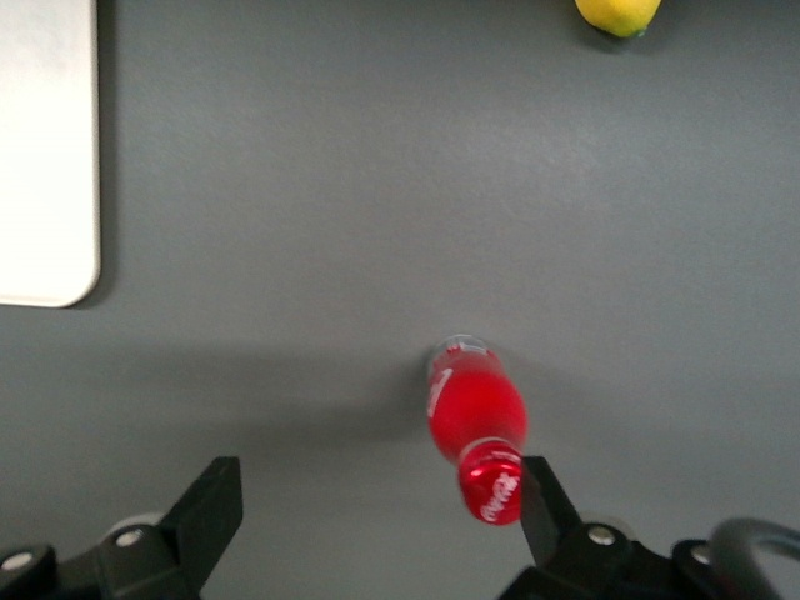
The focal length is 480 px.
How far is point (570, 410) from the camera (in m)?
0.366
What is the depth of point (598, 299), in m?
0.357
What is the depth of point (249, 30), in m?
0.339
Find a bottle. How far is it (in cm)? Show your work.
Position in the image: (476, 406)
Opposite edges: (431, 430), (526, 430)
Size in pixels = 526 - 431 = 95 px
Actual size ≈ 5.1 cm
Depth = focal length × actual size / size in pixels = 480 × 5.1 / 95 = 25.8 cm
